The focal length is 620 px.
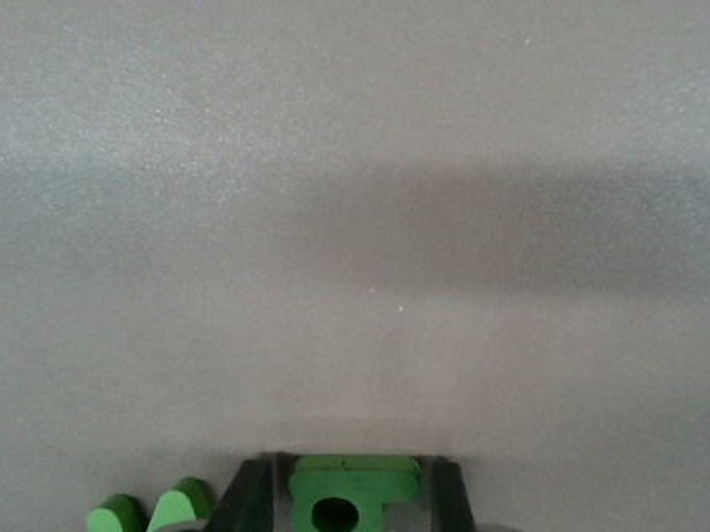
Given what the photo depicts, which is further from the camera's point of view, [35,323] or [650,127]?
[35,323]

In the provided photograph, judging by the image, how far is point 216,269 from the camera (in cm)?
15.5

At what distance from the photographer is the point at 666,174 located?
141 millimetres

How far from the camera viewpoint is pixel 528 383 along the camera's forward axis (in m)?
0.150

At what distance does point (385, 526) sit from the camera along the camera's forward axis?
0.519 feet

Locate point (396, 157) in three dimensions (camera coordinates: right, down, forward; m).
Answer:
(0.010, -0.026, 0.147)

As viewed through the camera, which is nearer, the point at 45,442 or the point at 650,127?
the point at 650,127

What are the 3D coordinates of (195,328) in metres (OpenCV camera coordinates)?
(-0.040, 0.016, 0.157)

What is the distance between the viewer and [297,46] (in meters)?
0.146

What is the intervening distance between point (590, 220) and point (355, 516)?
9.4 cm

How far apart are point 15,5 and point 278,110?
6.8cm

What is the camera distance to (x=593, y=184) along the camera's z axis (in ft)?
0.468

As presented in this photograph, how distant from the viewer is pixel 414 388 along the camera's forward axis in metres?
0.153

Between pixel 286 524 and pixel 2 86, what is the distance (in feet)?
0.430

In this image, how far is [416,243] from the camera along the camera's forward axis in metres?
0.149

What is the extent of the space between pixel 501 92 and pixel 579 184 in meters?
0.028
